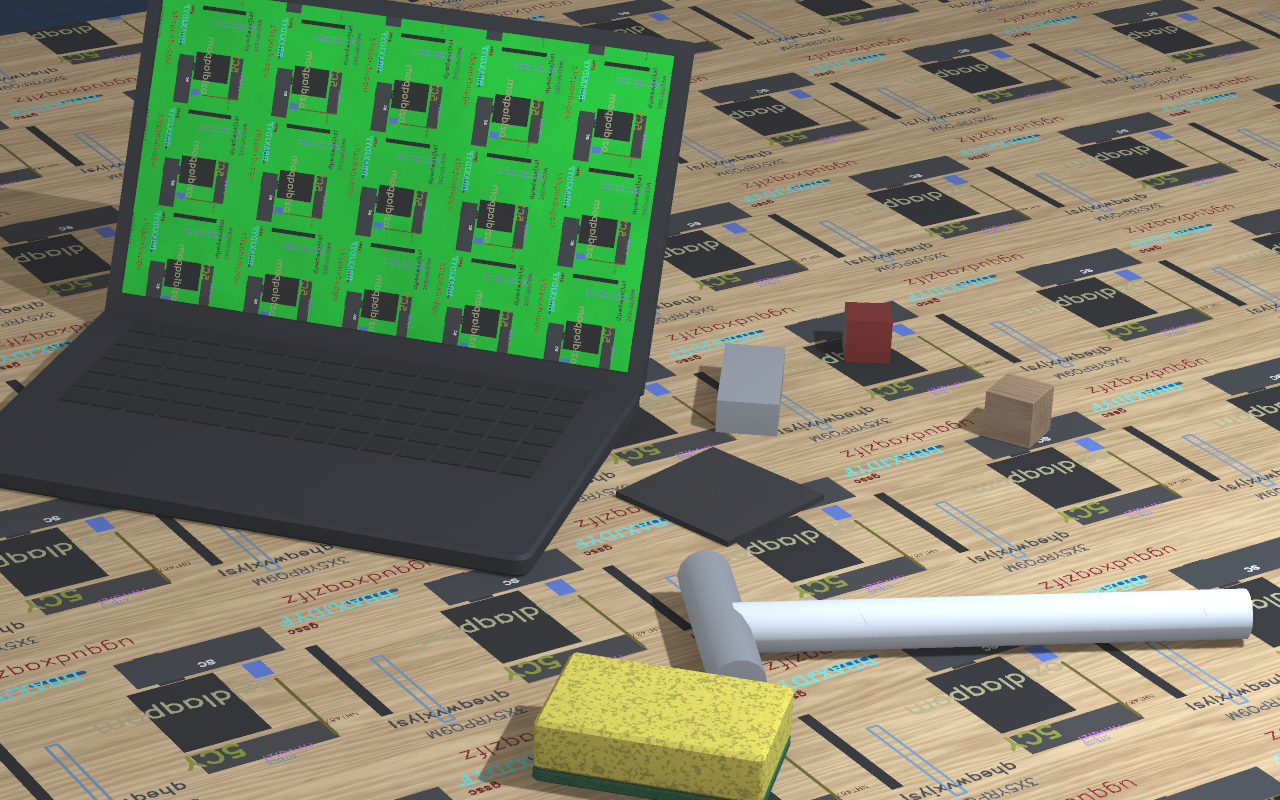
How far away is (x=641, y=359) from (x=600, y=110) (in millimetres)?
138

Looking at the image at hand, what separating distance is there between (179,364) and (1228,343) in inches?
23.69

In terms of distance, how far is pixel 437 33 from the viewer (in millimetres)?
2080

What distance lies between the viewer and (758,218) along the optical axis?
2.317 meters

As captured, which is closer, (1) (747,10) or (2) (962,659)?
(2) (962,659)

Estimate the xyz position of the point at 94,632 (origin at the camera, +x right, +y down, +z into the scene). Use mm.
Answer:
(-262, 112, 1814)

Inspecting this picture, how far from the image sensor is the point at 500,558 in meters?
1.879

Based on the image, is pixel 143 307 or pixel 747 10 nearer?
pixel 143 307

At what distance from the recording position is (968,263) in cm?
226.7

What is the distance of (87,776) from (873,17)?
44.68 inches

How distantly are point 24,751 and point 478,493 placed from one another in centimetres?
31.9

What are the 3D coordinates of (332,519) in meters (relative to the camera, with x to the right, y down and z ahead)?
(-0.155, 0.060, 1.905)

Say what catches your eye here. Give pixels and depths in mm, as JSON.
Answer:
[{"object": "cube", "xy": [867, 332], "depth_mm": 2124}, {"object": "tile", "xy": [720, 496], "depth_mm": 1966}]

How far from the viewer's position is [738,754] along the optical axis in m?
1.678

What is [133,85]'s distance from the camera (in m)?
2.476

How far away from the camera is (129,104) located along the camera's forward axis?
2.445 metres

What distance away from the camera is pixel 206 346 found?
6.834 feet

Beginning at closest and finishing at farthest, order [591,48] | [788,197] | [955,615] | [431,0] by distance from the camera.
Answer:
[955,615] → [591,48] → [788,197] → [431,0]
